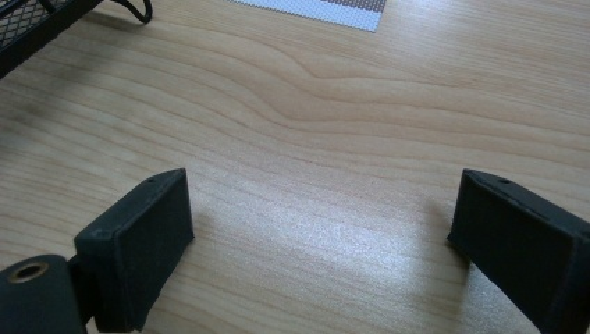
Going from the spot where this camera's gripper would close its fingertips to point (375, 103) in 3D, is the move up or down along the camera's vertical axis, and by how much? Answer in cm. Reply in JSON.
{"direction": "up", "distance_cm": 3.2}

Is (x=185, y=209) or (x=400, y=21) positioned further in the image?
(x=400, y=21)

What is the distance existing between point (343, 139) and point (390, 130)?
0.019 m

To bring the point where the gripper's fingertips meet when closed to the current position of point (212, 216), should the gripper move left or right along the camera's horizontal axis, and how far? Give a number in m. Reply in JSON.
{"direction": "left", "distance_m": 0.037}

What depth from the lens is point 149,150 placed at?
0.114 metres

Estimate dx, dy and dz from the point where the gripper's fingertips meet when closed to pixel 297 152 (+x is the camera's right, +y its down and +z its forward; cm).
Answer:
(-0.8, -1.2, 0.1)

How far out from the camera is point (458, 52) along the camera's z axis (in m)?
0.136

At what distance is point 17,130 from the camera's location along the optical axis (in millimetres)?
119

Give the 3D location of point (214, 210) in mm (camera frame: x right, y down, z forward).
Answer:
(-27, 15, 103)

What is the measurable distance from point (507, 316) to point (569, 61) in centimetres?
11.8

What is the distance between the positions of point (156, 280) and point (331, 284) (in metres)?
0.050

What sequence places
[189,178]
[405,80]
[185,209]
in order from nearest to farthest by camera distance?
1. [185,209]
2. [189,178]
3. [405,80]

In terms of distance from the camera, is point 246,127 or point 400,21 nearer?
point 246,127

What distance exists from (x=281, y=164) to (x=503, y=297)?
3.19 inches

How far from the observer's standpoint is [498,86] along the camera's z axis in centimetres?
12.7

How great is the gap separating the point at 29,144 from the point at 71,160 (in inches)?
0.80

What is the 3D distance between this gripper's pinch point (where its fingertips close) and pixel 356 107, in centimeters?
3.6

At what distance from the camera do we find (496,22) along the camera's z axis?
0.145 metres

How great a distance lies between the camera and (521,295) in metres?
0.066

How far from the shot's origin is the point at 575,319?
58 mm

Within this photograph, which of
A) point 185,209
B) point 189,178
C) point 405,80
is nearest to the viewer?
point 185,209

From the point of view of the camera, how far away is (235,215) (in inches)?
4.03

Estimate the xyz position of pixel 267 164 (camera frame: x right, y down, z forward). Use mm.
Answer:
(-10, -1, 111)

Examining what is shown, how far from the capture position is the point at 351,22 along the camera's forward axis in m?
0.146

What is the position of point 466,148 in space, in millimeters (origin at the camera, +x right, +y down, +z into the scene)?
(65, -7, 114)

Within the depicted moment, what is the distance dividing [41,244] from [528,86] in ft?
0.635

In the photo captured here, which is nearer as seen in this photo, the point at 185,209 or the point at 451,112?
the point at 185,209
